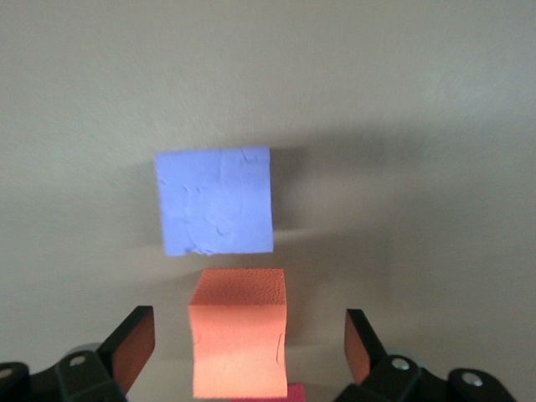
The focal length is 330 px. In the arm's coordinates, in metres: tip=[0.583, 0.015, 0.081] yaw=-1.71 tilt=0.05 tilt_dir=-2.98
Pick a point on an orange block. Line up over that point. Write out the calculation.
Orange block: at (239, 343)
Where the gripper would land: (252, 302)
Error right in the picture: about -0.009 m
Error up in the picture: about -0.024 m
Picture right, in the arm's axes = (cos(yaw), sin(yaw)) = (cos(-1.71), sin(-1.71)) = (-0.139, -0.990)
Picture up, in the arm's axes = (-sin(yaw), cos(yaw)) = (0.990, -0.139)
Move = error right * picture right + error up * picture up = -0.009 * (-0.139, -0.990) + (-0.024) * (0.990, -0.139) = (-0.023, 0.012) m
Target = tip + move = (0.583, 0.015) + (-0.023, 0.012) = (0.560, 0.027) m
Distance to move = sqrt((-0.023)^2 + 0.012^2) = 0.026 m
Lined up to begin with (within 0.02 m)? 0.026 >= 0.02, so no
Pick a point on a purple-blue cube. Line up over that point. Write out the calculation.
Purple-blue cube: at (216, 202)
Where the gripper would land: (252, 302)
Error right in the picture: about -0.019 m
Error up in the picture: about 0.061 m
Picture right, in the arm's axes = (cos(yaw), sin(yaw)) = (cos(-1.71), sin(-1.71)) = (-0.139, -0.990)
Picture up, in the arm's axes = (-sin(yaw), cos(yaw)) = (0.990, -0.139)
Move = error right * picture right + error up * picture up = -0.019 * (-0.139, -0.990) + 0.061 * (0.990, -0.139) = (0.063, 0.010) m
Target = tip + move = (0.583, 0.015) + (0.063, 0.010) = (0.646, 0.025) m
Distance to move = sqrt(0.063^2 + 0.010^2) = 0.064 m
Lined up to begin with (within 0.02 m)? 0.064 >= 0.02, so no
